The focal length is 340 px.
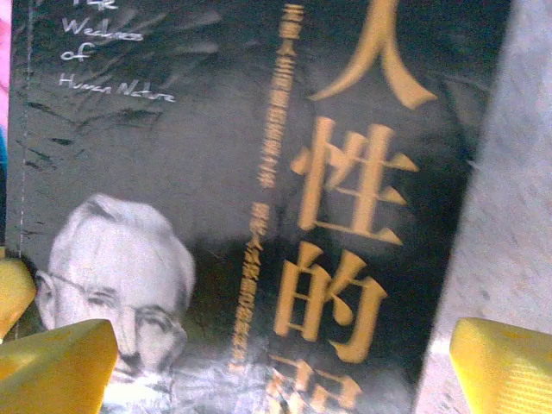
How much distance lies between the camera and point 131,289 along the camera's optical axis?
4.53 inches

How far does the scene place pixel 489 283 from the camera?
0.15 metres

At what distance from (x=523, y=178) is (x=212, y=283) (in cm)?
13.2

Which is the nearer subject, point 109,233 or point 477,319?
point 477,319

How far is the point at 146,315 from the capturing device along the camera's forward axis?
0.381ft

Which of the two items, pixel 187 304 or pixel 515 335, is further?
pixel 187 304

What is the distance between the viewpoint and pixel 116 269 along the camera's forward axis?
115mm

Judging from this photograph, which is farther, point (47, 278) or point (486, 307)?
point (486, 307)

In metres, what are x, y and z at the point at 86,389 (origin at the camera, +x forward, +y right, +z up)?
(0.082, -0.047, -0.044)

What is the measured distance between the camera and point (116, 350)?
9.6cm

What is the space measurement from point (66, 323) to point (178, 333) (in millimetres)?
40

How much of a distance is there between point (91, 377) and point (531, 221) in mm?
166

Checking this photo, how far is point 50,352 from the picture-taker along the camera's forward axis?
0.07 metres

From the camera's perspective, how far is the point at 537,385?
64 millimetres

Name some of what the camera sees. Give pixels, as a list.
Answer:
- black book (216, 189)

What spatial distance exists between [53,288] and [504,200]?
183mm

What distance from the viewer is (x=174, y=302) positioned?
0.380ft

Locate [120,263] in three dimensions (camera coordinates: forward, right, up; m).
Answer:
(0.115, -0.054, -0.018)
